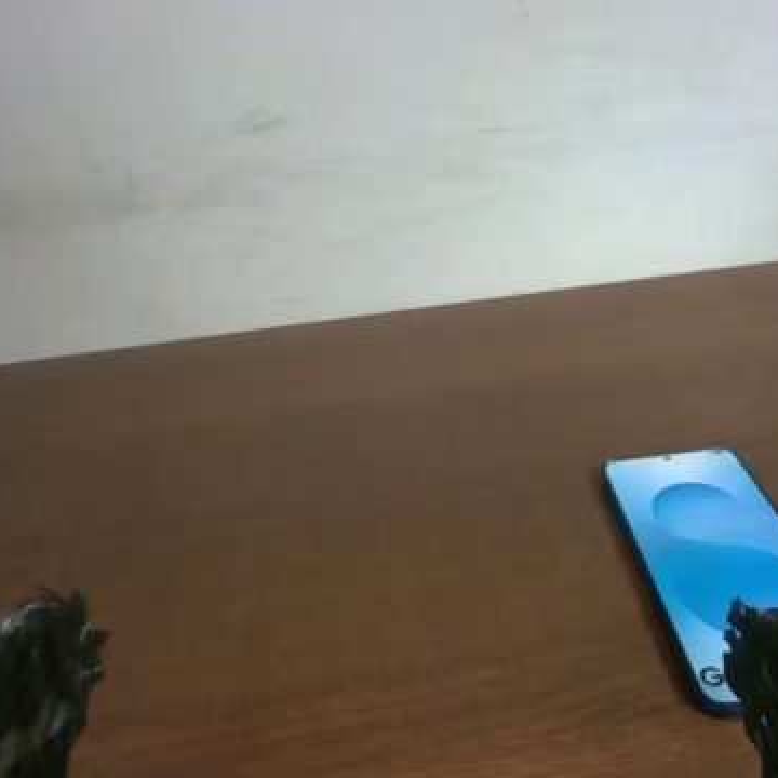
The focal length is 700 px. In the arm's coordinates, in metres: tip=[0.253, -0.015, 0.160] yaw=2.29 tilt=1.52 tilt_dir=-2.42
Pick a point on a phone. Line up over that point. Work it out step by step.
Phone: pixel (720, 552)
Where the gripper would land: below the image
Offset right in the image ≈ 0.123 m
Offset up in the image ≈ 0.185 m
Image right, in the arm's axes = (cos(yaw), sin(yaw)) = (cos(2.29), sin(2.29)) = (-0.659, 0.752)
Image up, in the arm's axes = (-sin(yaw), cos(yaw)) = (-0.752, -0.659)
Move = offset right · image right + offset up · image up = 0.123 · (-0.659, 0.752) + 0.185 · (-0.752, -0.659) = (-0.220, -0.029) m
Goal = tip + move = (0.253, -0.015) + (-0.220, -0.029) = (0.033, -0.044) m
Distance to move = √((-0.220)² + (-0.029)²) = 0.222 m
Lined up to begin with (within 0.02 m)? 0.222 ≥ 0.02, so no
